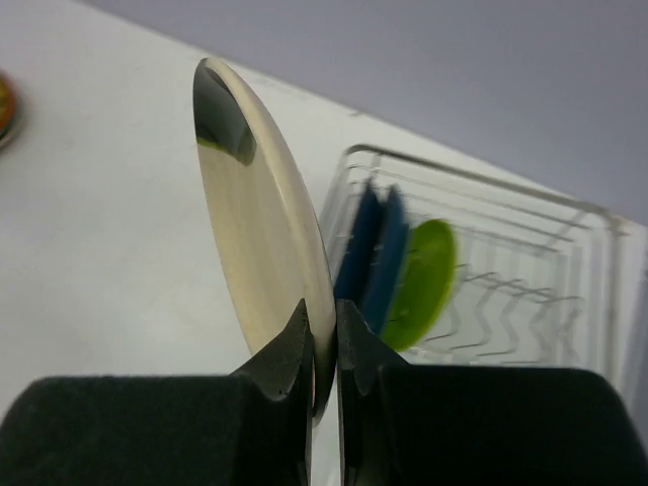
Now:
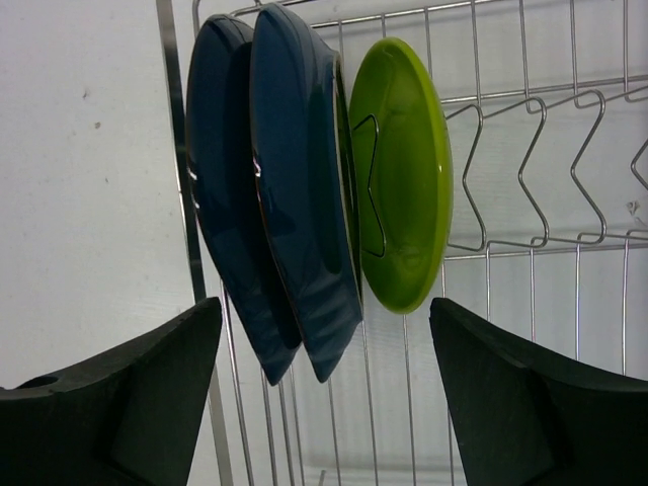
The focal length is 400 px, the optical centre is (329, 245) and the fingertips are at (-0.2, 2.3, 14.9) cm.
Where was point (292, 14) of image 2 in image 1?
[400, 200]
